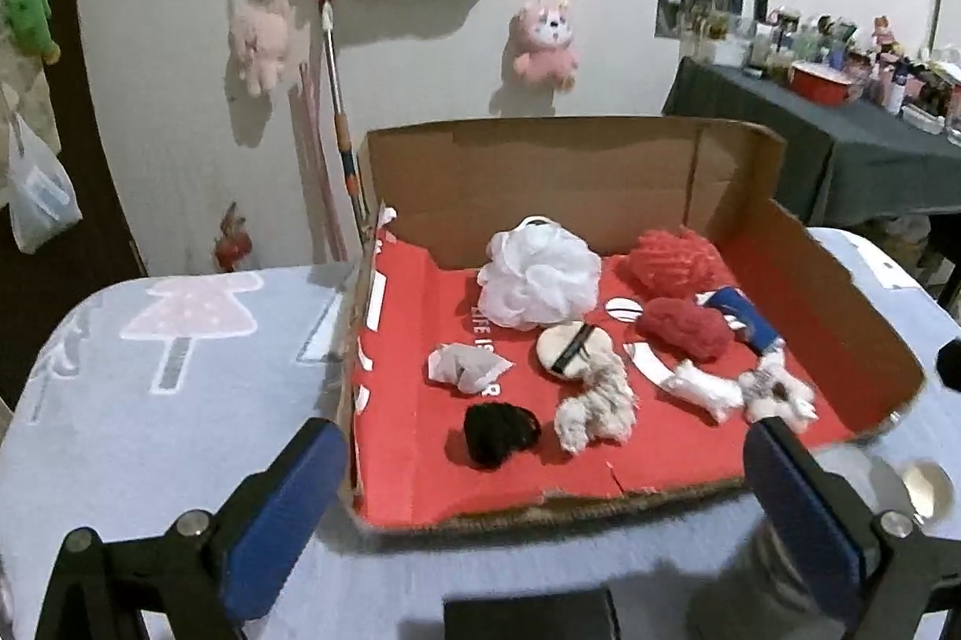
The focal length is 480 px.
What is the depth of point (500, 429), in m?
0.261
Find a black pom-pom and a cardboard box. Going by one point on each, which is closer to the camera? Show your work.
Black pom-pom: pixel (495, 427), depth ≈ 26.1 cm
Cardboard box: pixel (614, 179), depth ≈ 41.4 cm
Compare the depths: 26.1 < 41.4
Answer: black pom-pom
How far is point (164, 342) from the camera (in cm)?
33.1
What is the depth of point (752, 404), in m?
0.304
